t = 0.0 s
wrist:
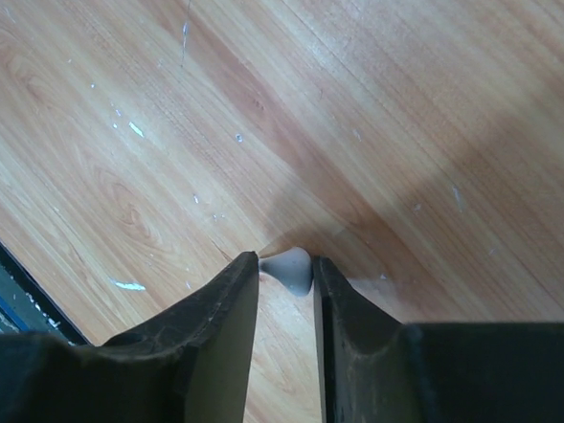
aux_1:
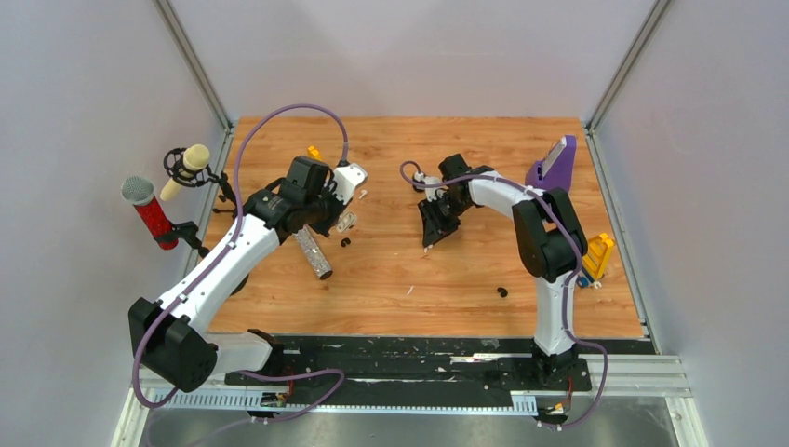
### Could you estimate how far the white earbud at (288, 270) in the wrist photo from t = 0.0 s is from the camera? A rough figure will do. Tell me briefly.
The depth is 6 in.

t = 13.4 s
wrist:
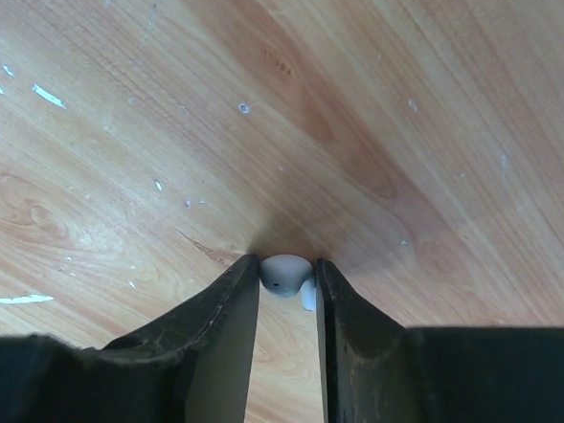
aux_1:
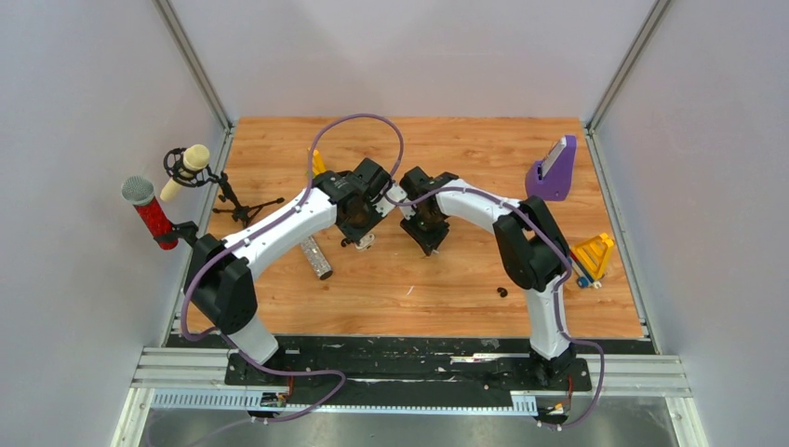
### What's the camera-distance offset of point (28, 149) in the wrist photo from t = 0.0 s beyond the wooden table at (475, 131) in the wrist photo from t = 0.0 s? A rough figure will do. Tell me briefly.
By about 5 in.

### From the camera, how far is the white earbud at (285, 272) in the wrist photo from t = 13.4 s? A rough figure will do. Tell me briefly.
Looks like 6 in.

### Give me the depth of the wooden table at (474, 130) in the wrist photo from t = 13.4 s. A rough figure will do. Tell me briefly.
Close to 4 in.

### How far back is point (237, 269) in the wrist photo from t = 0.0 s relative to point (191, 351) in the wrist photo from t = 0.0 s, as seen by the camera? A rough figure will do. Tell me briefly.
2 in.

